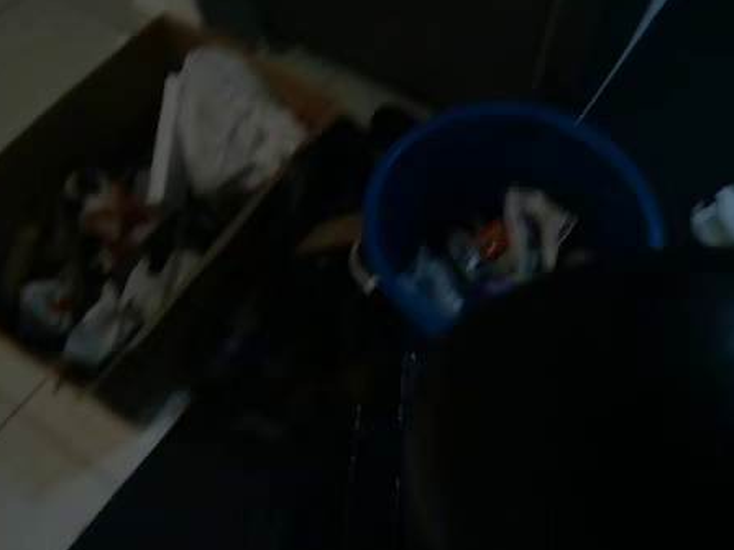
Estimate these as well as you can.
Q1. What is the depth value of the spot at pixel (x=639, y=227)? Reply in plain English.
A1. The camera is 63.0 cm from the spot at pixel (x=639, y=227).

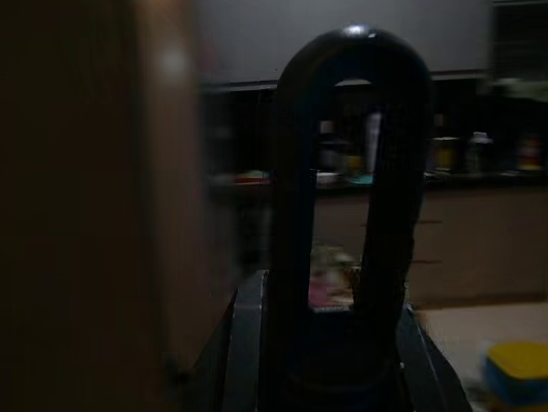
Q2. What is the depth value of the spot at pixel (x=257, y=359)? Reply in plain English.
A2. The camera is 7.0 cm from the spot at pixel (x=257, y=359).

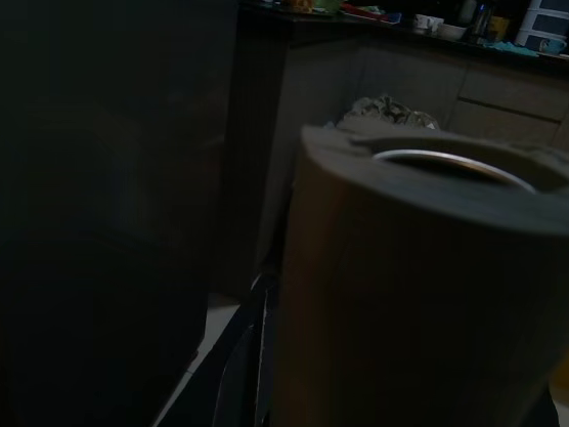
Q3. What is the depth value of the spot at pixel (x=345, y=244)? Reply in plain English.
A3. The camera is 6.1 cm from the spot at pixel (x=345, y=244).

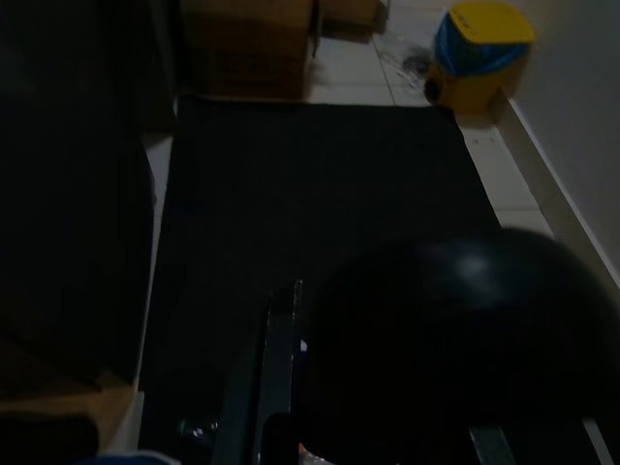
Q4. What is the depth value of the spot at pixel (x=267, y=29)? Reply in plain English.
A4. The camera is 101.6 cm from the spot at pixel (x=267, y=29).

